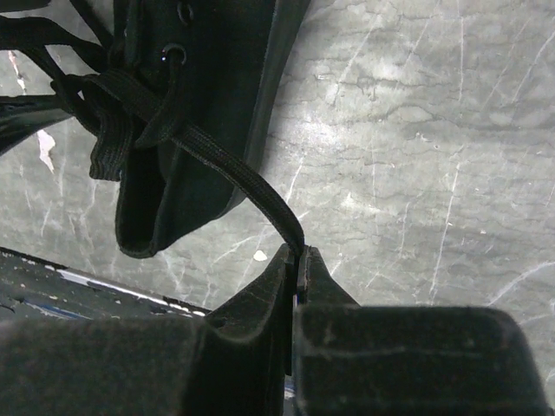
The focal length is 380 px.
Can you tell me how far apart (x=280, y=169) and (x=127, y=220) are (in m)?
0.087

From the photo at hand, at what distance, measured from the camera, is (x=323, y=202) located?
0.226m

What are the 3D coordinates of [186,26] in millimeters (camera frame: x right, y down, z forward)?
(-34, -69, 146)

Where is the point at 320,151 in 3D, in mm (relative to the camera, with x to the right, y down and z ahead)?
(24, -32, 209)

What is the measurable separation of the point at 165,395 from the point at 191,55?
0.144 metres

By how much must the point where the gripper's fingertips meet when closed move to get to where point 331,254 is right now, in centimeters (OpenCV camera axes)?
(2.6, 1.2, 9.4)

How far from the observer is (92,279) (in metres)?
0.362

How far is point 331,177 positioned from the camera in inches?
8.45

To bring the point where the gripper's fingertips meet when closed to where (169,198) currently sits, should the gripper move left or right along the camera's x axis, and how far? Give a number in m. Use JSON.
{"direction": "left", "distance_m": 0.061}

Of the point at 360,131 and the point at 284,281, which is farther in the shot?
the point at 360,131

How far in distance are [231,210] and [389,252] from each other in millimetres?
103

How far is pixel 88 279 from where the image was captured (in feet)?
1.194

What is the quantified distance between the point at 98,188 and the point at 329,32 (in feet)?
0.681

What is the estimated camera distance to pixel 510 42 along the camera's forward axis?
14.9cm

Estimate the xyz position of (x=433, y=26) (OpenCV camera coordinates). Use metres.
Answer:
(0.068, -0.080, 0.157)

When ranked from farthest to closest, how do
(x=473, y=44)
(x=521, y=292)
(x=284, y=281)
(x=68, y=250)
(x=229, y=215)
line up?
(x=68, y=250) → (x=229, y=215) → (x=521, y=292) → (x=473, y=44) → (x=284, y=281)

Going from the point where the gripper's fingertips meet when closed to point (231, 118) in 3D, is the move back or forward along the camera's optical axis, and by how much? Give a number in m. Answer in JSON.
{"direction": "forward", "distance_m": 0.033}

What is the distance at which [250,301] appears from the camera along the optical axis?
9.1 cm

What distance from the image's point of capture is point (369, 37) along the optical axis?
6.69 inches

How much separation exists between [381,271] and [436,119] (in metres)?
0.103

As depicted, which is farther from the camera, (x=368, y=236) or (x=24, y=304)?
(x=24, y=304)

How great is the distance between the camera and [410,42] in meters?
0.164

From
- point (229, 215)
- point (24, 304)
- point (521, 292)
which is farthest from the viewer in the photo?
point (24, 304)

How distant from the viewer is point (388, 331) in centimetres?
3.3

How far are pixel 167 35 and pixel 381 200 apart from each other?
134mm

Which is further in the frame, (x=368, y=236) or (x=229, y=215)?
(x=229, y=215)

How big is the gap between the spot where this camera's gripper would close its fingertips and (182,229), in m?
0.083
